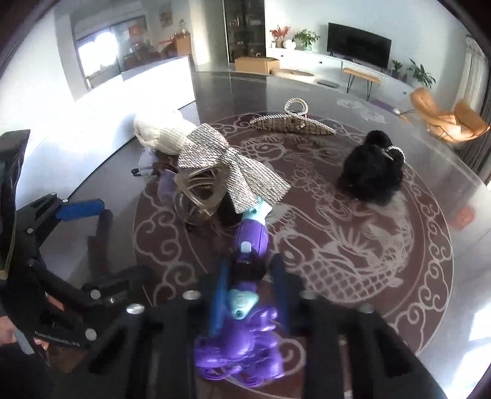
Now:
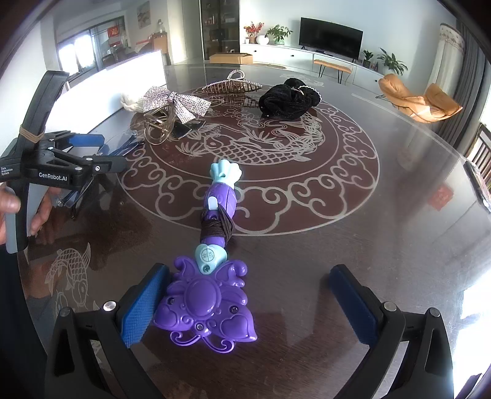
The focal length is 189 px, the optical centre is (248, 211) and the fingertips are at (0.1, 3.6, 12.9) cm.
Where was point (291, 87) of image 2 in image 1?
[382, 150]
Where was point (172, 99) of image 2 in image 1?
[228, 162]
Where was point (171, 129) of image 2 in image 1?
[215, 208]
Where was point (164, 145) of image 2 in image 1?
[207, 237]
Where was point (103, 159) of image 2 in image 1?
[117, 280]
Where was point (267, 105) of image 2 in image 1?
[360, 185]
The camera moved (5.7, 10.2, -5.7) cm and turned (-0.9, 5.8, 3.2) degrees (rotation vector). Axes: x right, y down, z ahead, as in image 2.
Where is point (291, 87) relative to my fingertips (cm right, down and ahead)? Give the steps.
Same point in image 1: (382, 150)
Lens distortion: too large to triangulate
Depth by eye ≈ 22.0 cm
Right of the camera ≈ 6.1 cm
Down from the camera ≈ -17.4 cm
From the fingertips = (right, down, depth) − fingertips = (6.1, -17.4, 22.0) − (0.1, 3.6, 12.9) = (6.0, -21.0, 9.1) cm
Would the fingertips close on that exact spot? no
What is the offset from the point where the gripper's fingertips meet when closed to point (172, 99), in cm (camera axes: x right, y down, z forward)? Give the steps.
Same point in image 1: (228, 162)
Lens distortion: too large to triangulate
Depth by eye ≈ 17.3 cm
Right of the camera ≈ -8.6 cm
Down from the camera ≈ -12.5 cm
From the fingertips = (right, down, depth) − fingertips = (-8.6, -12.5, 17.3) − (0.1, 3.6, 12.9) = (-8.7, -16.1, 4.4) cm
Would the fingertips close on that exact spot? no
